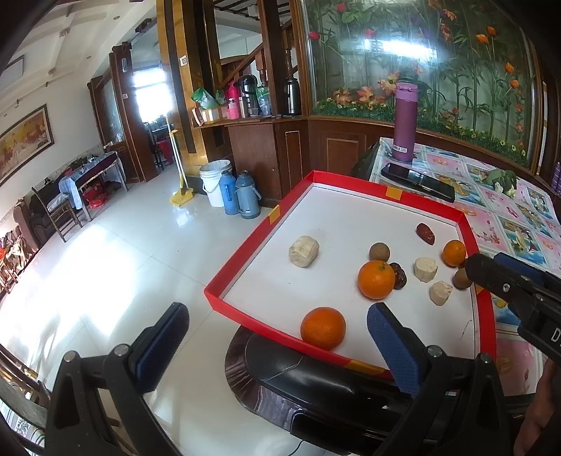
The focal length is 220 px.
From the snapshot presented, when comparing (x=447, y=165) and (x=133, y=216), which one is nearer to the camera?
(x=447, y=165)

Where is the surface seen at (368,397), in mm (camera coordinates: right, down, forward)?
(67, 114, 117)

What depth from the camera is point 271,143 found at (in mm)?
1415

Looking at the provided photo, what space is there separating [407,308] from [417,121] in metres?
1.43

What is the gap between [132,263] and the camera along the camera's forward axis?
56.94 inches

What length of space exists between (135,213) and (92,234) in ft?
2.24

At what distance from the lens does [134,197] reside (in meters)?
2.51

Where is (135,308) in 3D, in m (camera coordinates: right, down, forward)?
(-0.900, 0.423, 1.108)

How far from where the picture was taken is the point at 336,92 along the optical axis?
3.870ft

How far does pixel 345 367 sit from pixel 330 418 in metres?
0.04

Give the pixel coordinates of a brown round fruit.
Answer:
(461,279)

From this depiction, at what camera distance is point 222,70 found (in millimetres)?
1583

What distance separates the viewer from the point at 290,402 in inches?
5.17

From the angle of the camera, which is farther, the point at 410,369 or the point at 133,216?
the point at 133,216

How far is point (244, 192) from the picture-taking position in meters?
1.58

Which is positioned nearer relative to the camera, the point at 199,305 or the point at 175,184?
the point at 199,305

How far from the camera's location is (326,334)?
0.441ft

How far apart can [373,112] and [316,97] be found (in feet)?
1.38
